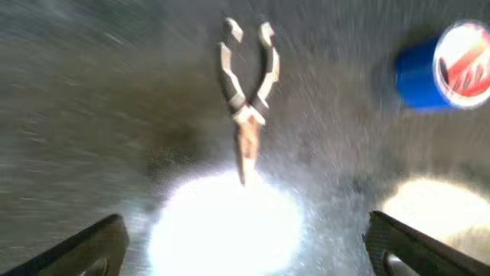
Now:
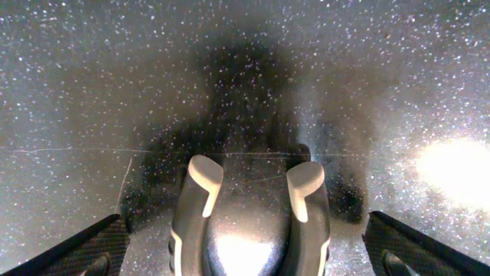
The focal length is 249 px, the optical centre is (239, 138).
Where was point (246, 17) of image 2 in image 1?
out of view
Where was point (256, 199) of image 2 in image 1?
[251, 56]
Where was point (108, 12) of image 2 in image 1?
out of view
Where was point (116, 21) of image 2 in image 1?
out of view
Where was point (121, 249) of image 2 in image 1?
on the gripper
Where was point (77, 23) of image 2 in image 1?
out of view
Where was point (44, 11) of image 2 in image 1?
out of view
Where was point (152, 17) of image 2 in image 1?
out of view
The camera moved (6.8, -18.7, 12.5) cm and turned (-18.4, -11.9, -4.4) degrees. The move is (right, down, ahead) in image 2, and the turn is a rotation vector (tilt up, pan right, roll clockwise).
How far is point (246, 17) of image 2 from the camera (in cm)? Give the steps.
Same point in image 1: out of view, so can't triangulate
Estimated depth ≈ 7.4 cm
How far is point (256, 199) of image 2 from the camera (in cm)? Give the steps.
Same point in image 1: (251, 56)
Lens distortion: small
Without the rotation = (251, 56) rotated by (18.4, 11.9, 4.4) degrees = (323, -49)
Shift in y = -49 - 199 = -248 px
Pixels from centre = -49 - 138 = -187 px
Depth = (focal length × move down - pixels from centre × move ahead) / shift = (249 × (-18.7) - (-187) × 12.5) / (-248) = (-4656.3 - (-2337.5)) / (-248) = -2318.8 / (-248) = 9.4 cm
